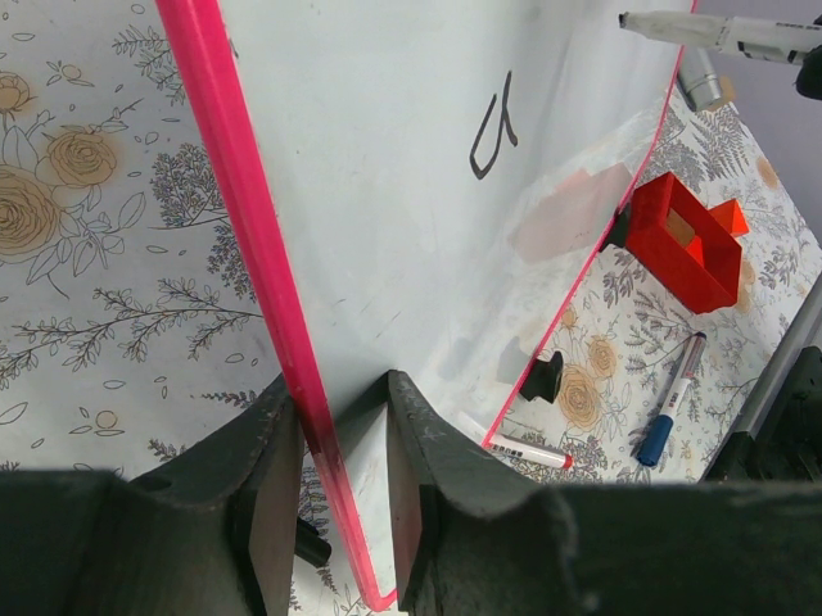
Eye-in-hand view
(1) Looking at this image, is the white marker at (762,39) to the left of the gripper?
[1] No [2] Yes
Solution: 1
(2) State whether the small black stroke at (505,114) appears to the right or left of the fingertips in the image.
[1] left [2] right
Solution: 2
